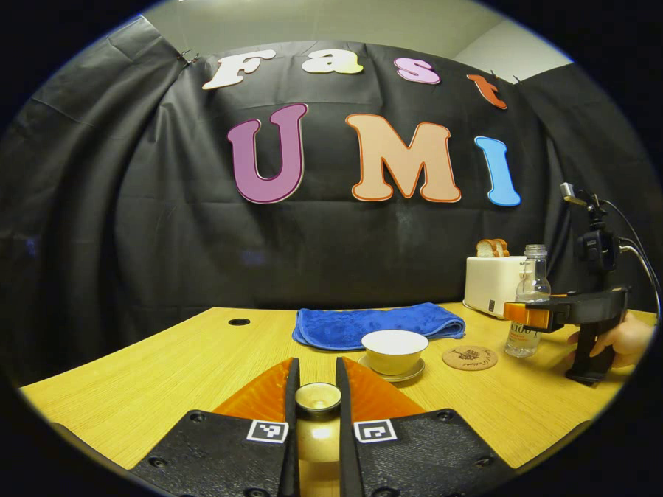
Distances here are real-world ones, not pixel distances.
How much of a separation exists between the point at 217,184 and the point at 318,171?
29.5 cm

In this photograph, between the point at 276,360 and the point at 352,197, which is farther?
the point at 352,197

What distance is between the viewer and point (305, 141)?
617 millimetres

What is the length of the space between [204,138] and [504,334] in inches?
38.89

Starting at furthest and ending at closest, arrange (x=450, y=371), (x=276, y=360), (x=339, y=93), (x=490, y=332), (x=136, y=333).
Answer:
(x=339, y=93) > (x=136, y=333) > (x=490, y=332) > (x=276, y=360) > (x=450, y=371)

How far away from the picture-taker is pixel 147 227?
1.729ft

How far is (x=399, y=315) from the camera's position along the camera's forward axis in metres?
0.45

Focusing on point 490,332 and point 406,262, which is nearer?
point 490,332

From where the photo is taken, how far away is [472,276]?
22.56 inches

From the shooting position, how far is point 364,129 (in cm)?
61.3

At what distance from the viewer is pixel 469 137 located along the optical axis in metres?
0.65

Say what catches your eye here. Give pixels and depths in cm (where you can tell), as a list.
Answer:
- round cork coaster (470, 358): 27.1 cm
- bottle (531, 282)
- white teacup (394, 348): 26.2 cm
- folded blue cloth (377, 325): 40.1 cm
- teacup lid (319, 397): 9.3 cm
- wooden table (157, 380): 19.0 cm

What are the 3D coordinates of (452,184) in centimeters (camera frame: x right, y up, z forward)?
(37.0, 22.3, 62.9)

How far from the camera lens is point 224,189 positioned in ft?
2.00

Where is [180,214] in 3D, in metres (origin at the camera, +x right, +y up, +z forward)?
(-0.446, 0.122, 0.591)

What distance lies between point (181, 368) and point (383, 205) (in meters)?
0.61

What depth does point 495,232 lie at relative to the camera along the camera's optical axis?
63.2cm

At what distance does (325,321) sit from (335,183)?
16.01 inches
